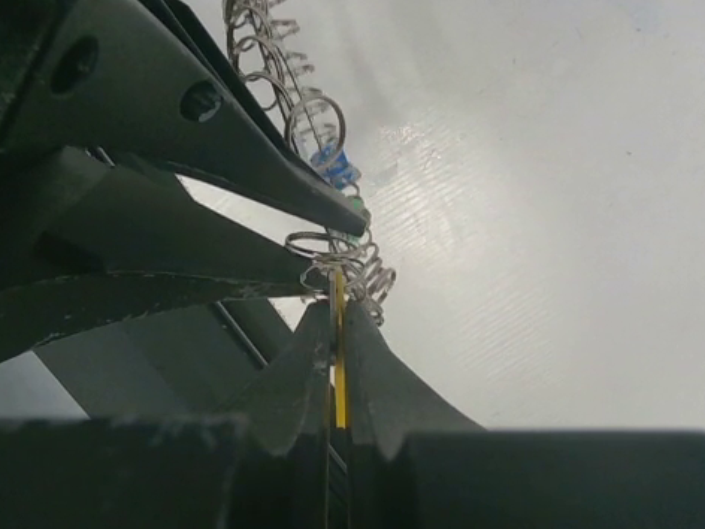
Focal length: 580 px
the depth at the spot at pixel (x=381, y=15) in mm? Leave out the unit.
356
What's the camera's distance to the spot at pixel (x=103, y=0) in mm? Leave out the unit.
63
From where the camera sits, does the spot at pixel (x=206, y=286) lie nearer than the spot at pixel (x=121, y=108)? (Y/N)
N
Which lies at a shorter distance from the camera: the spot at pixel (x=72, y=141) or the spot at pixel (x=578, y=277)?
spot at pixel (x=72, y=141)
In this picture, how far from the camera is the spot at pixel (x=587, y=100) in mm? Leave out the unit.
372
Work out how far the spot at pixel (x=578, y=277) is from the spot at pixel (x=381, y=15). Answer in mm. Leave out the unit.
221
